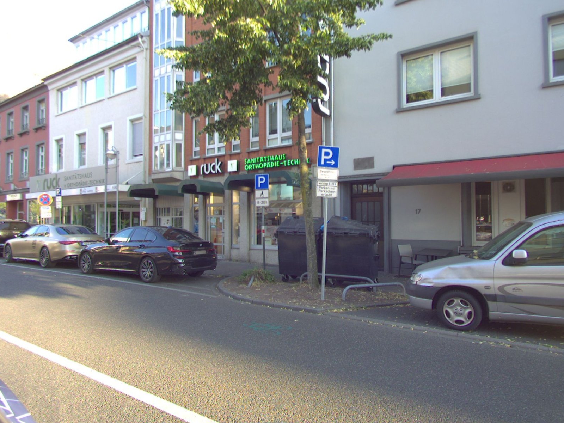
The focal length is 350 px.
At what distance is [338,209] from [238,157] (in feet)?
14.5

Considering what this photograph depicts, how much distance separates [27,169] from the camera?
2295 centimetres

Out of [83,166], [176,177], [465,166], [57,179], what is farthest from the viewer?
[83,166]

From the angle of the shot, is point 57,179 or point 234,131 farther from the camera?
point 57,179

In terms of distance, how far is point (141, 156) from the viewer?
17014 mm

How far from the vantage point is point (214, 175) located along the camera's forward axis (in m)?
13.8

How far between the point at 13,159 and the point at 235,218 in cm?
2029

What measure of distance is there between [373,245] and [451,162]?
11.0 feet

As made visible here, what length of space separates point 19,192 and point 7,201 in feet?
5.63

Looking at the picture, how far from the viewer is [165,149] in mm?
14768

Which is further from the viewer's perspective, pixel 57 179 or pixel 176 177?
pixel 57 179

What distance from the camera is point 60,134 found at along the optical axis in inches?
804

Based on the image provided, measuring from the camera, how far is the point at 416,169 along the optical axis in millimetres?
9238

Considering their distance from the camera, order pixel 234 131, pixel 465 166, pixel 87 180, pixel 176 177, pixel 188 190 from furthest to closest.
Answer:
pixel 87 180 → pixel 176 177 → pixel 188 190 → pixel 465 166 → pixel 234 131

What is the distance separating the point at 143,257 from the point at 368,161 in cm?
689

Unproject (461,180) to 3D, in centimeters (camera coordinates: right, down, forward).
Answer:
(379, -63, 753)

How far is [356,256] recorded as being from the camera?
798cm

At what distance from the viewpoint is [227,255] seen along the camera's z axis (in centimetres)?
1326

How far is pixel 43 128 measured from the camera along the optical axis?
841 inches

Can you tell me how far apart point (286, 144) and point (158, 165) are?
616cm

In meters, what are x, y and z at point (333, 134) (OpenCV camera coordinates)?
(1.62, -2.34, 11.10)

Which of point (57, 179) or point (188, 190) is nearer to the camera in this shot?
point (188, 190)

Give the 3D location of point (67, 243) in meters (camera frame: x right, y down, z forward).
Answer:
(-7.09, 1.03, 11.48)
